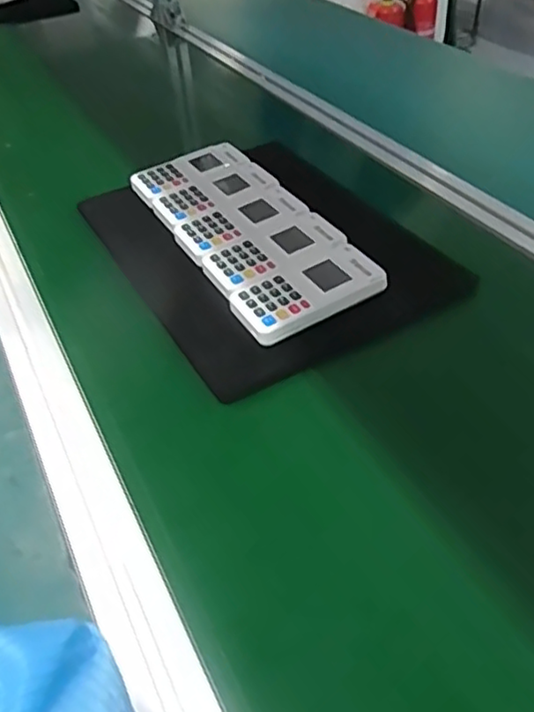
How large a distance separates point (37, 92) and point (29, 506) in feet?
4.123

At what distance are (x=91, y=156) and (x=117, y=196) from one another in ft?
3.036

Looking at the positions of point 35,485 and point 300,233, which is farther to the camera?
point 300,233

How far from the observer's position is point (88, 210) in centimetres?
69.3

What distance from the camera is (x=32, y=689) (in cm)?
25.7

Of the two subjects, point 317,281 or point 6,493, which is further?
point 317,281

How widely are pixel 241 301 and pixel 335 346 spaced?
8.4 centimetres

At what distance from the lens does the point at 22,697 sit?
0.254 metres

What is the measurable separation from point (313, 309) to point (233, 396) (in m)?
0.092

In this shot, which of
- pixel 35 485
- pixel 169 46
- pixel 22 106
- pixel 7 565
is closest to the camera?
pixel 7 565

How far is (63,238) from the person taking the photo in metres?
0.756

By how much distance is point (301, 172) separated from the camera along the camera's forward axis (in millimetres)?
720

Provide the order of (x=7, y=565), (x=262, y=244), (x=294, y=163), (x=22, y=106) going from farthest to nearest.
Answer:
1. (x=22, y=106)
2. (x=294, y=163)
3. (x=262, y=244)
4. (x=7, y=565)

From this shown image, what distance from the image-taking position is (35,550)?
0.391m

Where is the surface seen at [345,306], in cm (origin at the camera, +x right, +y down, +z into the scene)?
(6.4, -4.1, 51.9)

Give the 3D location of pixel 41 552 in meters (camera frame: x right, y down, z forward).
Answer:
(-0.131, 0.113, 0.390)

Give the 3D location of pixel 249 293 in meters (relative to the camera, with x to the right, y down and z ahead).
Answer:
(-0.014, -0.052, 0.522)

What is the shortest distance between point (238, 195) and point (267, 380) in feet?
0.783

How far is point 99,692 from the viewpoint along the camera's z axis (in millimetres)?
279

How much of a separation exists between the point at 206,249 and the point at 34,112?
1.078 meters

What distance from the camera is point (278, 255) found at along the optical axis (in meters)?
0.555

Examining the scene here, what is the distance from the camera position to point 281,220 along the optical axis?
0.590 meters
